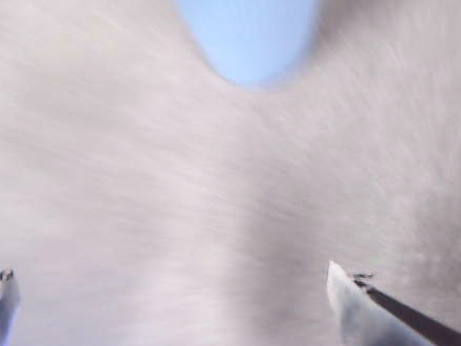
In image space, the end effector points at the cup near column 244, row 4 after moving up.
Along where the gripper points, the separation between its tips and the cup near column 244, row 4 is 10cm.
The side offset from the fingertips to the cup near column 244, row 4 works out to 3cm right.
